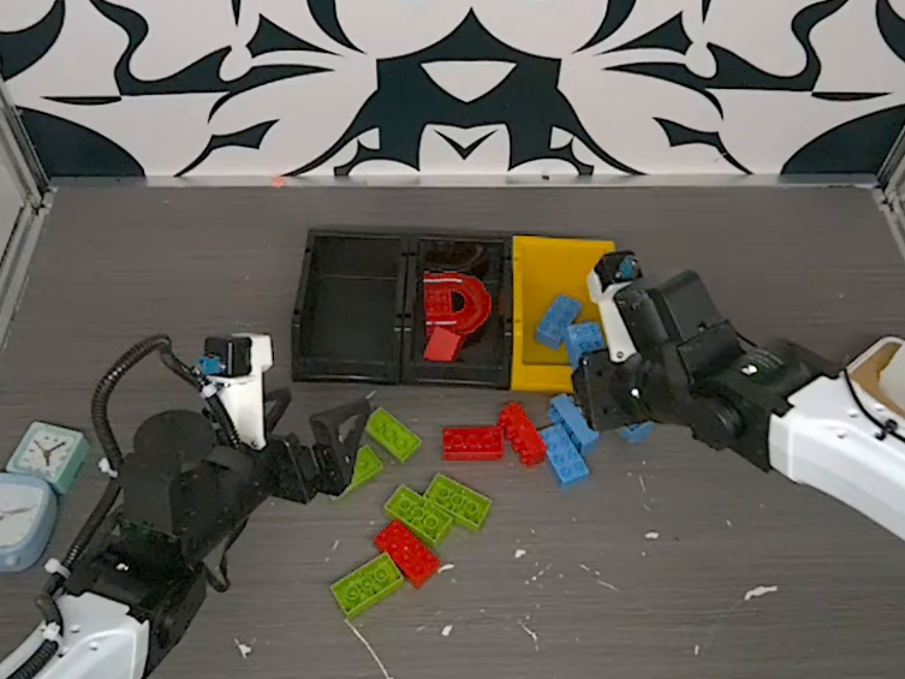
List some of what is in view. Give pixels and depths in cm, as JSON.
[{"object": "red lego", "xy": [418, 564], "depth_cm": 89.8}, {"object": "red lego flat", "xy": [462, 444], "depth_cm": 97.7}, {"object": "small green alarm clock", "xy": [37, 452], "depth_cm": 95.3}]
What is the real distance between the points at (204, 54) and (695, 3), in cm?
59.7
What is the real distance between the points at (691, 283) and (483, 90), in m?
0.58
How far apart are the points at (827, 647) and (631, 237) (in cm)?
56.3
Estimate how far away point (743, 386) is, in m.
0.60
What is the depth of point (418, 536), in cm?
91.0
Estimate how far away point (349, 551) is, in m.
0.92
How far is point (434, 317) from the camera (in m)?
1.08
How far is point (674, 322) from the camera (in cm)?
65.6
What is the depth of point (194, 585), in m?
0.64
